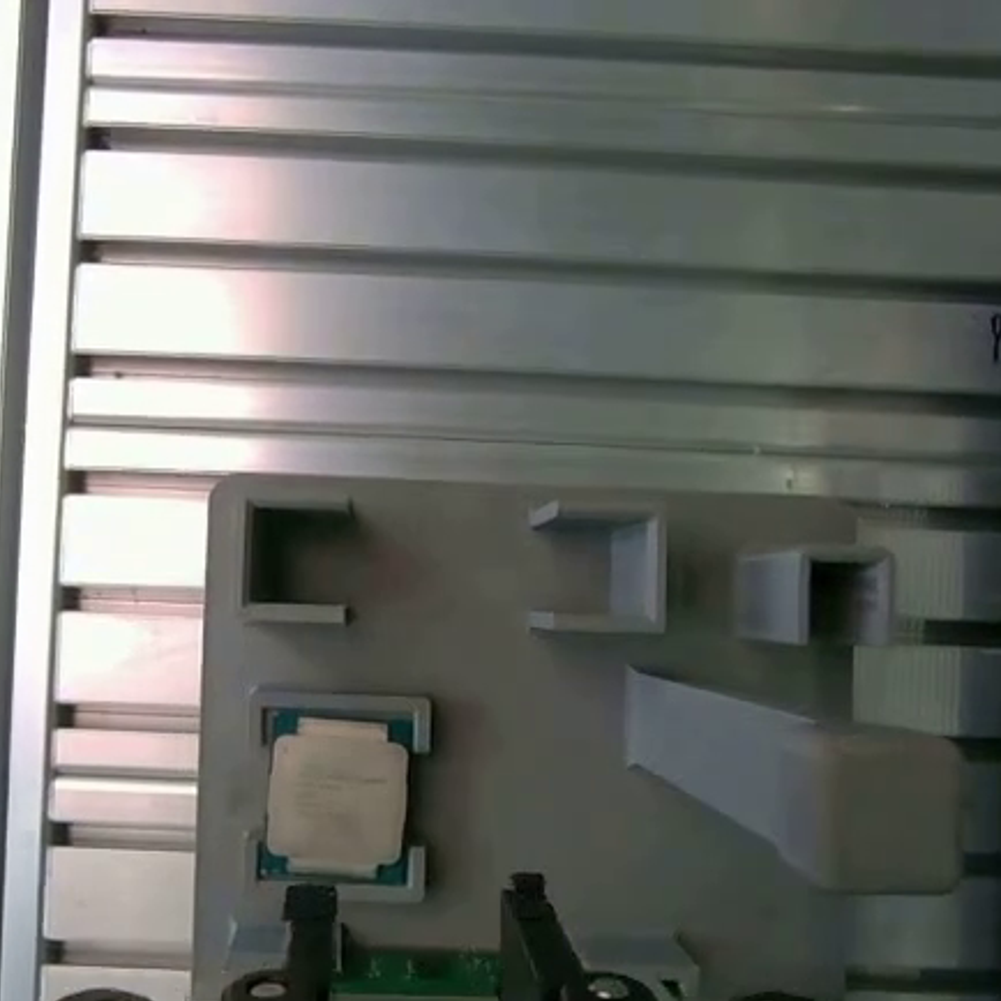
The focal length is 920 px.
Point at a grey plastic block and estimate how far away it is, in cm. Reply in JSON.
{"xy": [859, 806], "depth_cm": 16.5}
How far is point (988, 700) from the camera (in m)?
0.31
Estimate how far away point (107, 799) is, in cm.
31.1
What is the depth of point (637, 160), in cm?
31.8
